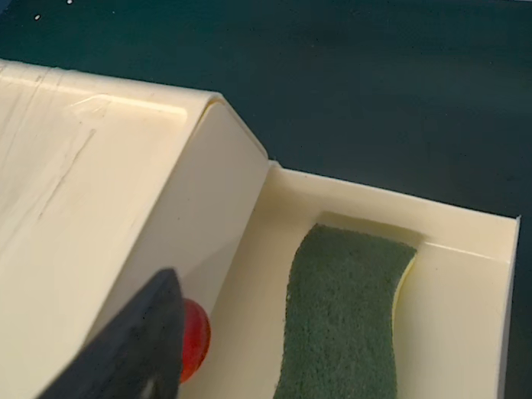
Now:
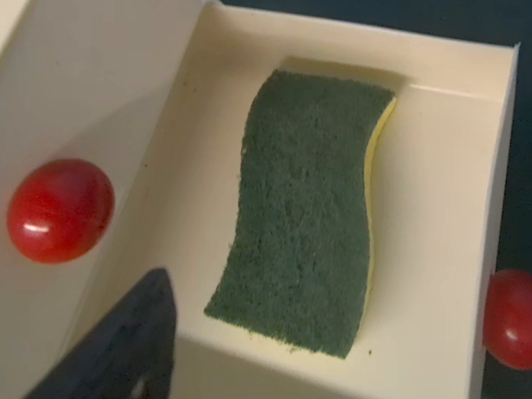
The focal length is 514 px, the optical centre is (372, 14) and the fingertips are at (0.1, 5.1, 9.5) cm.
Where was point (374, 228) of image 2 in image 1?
[400, 374]
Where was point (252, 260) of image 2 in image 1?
out of view
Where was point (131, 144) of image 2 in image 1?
[211, 287]
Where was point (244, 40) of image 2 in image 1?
[289, 197]
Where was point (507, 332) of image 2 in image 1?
out of view
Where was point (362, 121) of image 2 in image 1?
[390, 274]
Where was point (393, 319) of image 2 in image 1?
out of view
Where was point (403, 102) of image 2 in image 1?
[422, 258]
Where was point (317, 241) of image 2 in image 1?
[352, 384]
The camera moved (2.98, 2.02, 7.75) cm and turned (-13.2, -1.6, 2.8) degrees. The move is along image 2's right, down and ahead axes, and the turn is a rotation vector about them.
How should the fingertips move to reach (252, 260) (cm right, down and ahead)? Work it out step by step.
Same point in image 1: out of view, so can't triangulate
Depth ≈ 24.5 cm
Right of the camera ≈ -5.7 cm
Down from the camera ≈ 11.0 cm
From the fingertips = (right, down, depth) - fingertips = (-5.7, 11.0, 24.5) - (0.1, 5.1, 9.5) = (-5.8, 5.9, 15.0) cm
Would the fingertips close on that exact spot? no
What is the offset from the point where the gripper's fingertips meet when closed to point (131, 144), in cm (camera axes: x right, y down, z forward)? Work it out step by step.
Same point in image 1: (211, 287)
Lens distortion: small
Corrected for the turn = (211, 287) rotated by (13.2, 1.6, -2.8) degrees = (249, 154)
Shift in x = 249 - 131 = 118 px
Pixels from centre = 249 - 372 = -123 px
Depth = (focal length · move right - pixels from centre · move ahead) / shift = (514 · 2.98 - (-123) · 7.75) / 118 = (1531.72 - (-953.25)) / 118 = 2484.97 / 118 = 21.1 cm
Right of the camera ≈ -9.9 cm
Down from the camera ≈ 5.0 cm
From the fingertips = (right, down, depth) - fingertips = (-9.9, 5.0, 21.1) - (0.1, 5.1, 9.5) = (-10.0, -0.1, 11.6) cm
Would the fingertips close on that exact spot? no
